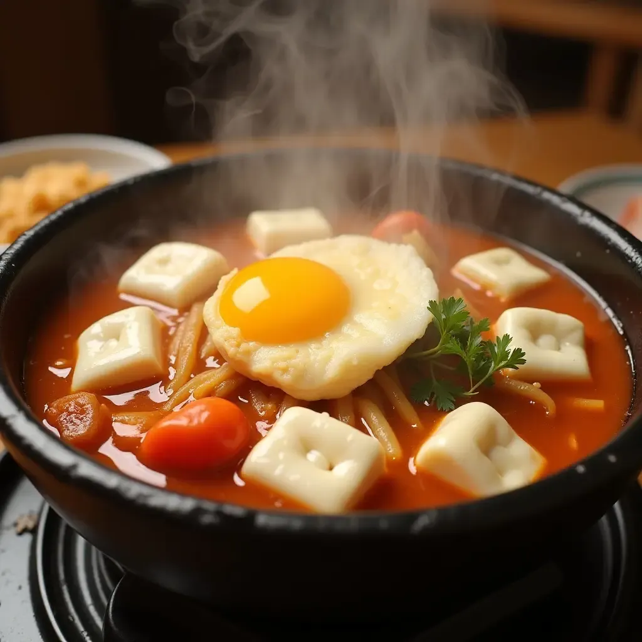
1. camera to the egg yolk distance pls
Roughly is fine. Say it as you would aloud.
Fourteen inches
2. From the fried egg at pixel <322, 314>, how far is the green herb garnish at pixel <467, 353>? Roughly is fine. Say it as you would aloud.
Two inches
3. How far from the camera would you say the fried egg is? Roughly is fine. Say it as you would aloud.
Fourteen inches
4. Which has the larger distance to the camera, the soft tofu cube at pixel <315, 460> or point <405, 219>?
Point <405, 219>
5. Could you figure out which of point <578, 266> and the cherry tomato at pixel <195, 436> is farther away?
Point <578, 266>
6. Report the point-to-point distance between point <391, 266> and the egg yolk at pixel <284, 301>. Roughly is fine. Say it as you would aloud.
Two inches
7. What distance is point <391, 266> from the camera at? Roughly is fine. Say it as you would aloud.
Sixteen inches
